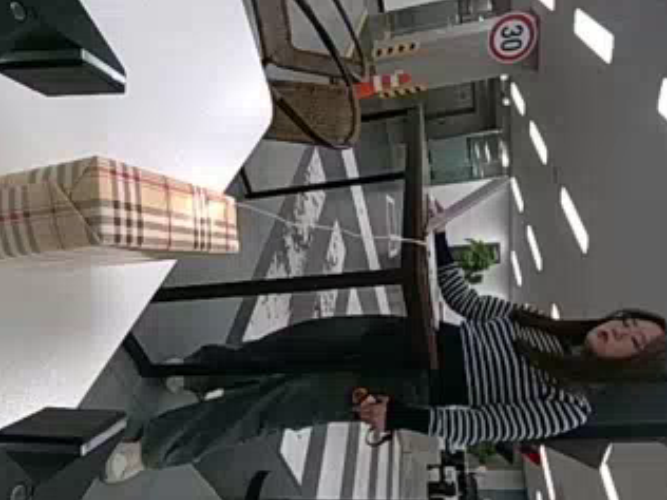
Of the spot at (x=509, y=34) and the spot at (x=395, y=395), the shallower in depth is the spot at (x=395, y=395).
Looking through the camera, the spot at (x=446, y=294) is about 1.56 m away.
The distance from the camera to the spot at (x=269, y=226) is 2.79 m.
